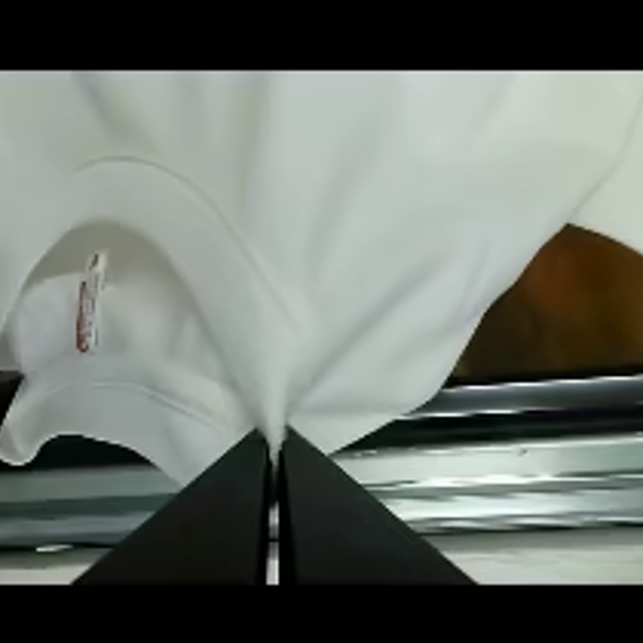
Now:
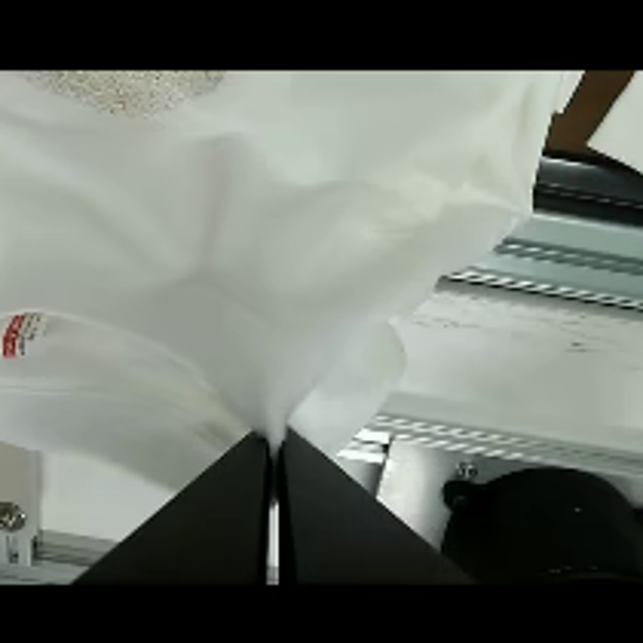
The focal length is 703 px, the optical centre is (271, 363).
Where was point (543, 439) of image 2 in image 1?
out of view
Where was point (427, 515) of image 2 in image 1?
out of view
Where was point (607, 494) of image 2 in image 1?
out of view
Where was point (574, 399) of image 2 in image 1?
out of view
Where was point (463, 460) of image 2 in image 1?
out of view
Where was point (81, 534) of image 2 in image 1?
out of view
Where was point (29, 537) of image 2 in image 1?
out of view
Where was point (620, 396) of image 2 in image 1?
out of view
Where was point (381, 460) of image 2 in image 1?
out of view
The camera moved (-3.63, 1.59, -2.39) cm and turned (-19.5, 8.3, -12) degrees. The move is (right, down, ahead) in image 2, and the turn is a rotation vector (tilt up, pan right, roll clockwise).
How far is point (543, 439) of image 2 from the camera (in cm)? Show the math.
In image 1: out of view, so can't triangulate
Depth ≈ 37.6 cm
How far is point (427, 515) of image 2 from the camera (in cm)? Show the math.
In image 1: out of view, so can't triangulate
Depth ≈ 40.1 cm
